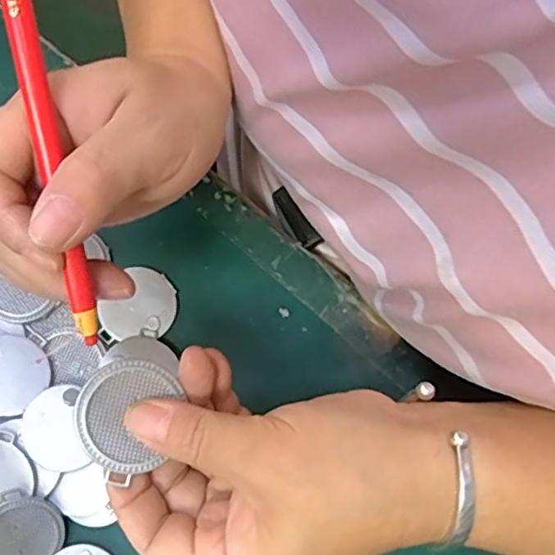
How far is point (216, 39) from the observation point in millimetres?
259

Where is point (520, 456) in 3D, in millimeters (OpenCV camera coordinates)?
(77, 59, 206)

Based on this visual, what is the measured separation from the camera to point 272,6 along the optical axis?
0.231m

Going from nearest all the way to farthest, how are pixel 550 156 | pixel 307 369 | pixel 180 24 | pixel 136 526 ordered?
1. pixel 550 156
2. pixel 136 526
3. pixel 180 24
4. pixel 307 369

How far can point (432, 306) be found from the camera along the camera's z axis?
232 mm

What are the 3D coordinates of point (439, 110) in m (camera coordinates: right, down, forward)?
(0.047, -0.049, 0.200)

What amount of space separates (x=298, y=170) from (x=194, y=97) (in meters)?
0.055

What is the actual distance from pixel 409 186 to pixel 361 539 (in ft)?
0.393

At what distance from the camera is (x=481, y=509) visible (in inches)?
7.78

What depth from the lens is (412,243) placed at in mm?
234

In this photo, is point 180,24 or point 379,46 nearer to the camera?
point 379,46

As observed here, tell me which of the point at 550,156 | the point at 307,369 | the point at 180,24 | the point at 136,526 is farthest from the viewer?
the point at 307,369

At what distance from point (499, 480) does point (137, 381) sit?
0.409 feet

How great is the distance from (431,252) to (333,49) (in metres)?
0.077

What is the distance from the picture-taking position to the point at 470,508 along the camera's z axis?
197 millimetres

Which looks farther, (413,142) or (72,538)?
(72,538)

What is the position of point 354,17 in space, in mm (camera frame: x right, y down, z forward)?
(21, -77, 199)

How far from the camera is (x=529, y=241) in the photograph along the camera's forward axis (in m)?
0.193

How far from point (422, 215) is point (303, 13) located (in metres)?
0.080

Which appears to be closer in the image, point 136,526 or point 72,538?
point 136,526

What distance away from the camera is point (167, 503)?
21.9 cm

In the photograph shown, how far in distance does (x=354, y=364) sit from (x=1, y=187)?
0.199 meters

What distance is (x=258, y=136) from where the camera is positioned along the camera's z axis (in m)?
0.262
